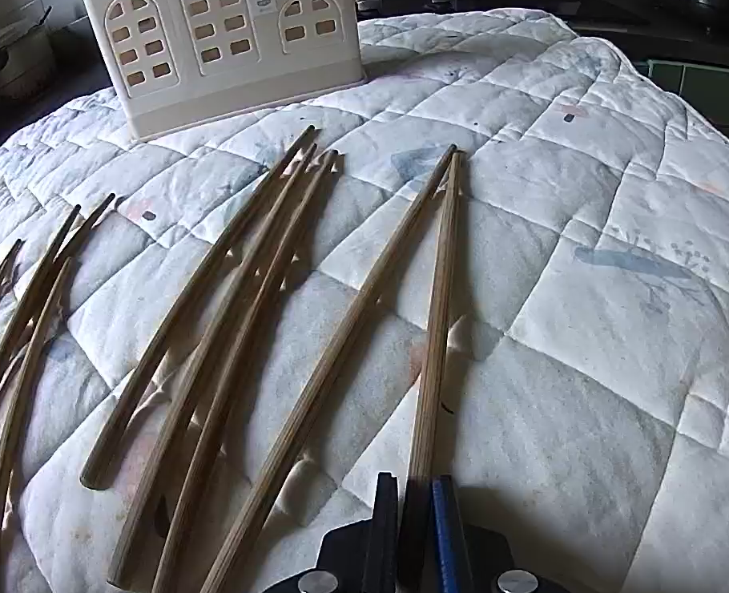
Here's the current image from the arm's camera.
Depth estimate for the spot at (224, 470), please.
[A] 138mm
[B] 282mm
A
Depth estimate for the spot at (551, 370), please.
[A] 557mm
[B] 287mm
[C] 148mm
C
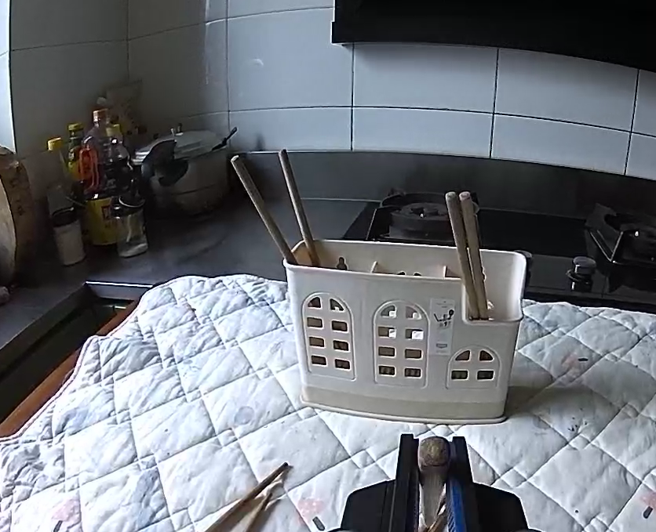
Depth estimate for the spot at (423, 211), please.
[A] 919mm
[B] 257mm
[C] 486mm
A
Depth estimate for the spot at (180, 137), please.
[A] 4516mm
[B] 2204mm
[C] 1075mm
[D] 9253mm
C
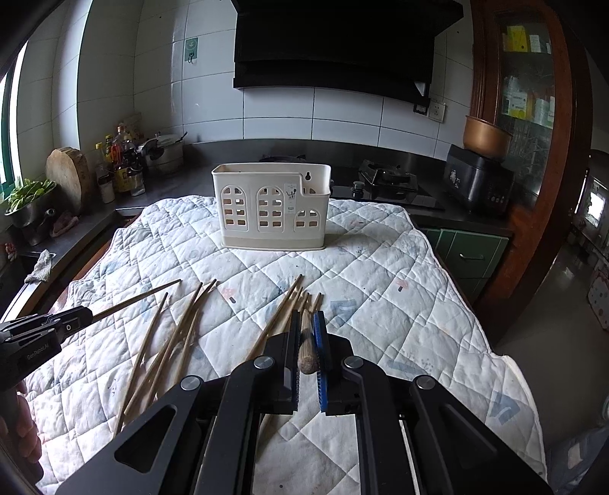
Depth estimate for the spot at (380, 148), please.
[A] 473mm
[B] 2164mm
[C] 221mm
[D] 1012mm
D
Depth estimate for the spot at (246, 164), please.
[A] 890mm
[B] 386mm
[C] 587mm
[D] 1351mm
B
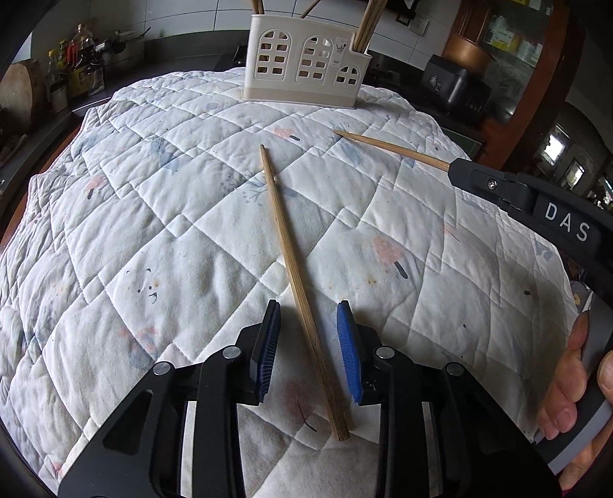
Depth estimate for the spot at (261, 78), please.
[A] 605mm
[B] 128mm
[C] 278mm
C
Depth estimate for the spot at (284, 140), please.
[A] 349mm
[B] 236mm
B
